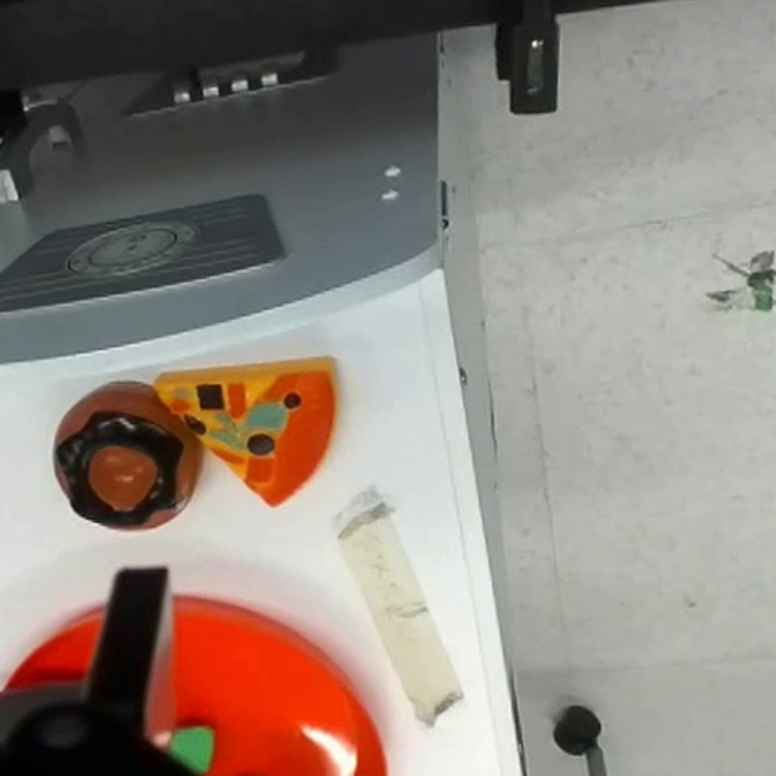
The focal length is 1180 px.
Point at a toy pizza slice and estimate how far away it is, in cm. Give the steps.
Location: (255, 412)
Endpoints: (242, 366), (255, 493)
Size in the image = √((255 − 242)² + (493 − 366)²) = 128 px
Actual size ≈ 5.2 cm
Depth = focal length × actual size / size in the image = 1180 × 5.2 / 128 = 47.9 cm
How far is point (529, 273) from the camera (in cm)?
127.1
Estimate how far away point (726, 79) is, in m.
1.15
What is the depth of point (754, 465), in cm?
135.6
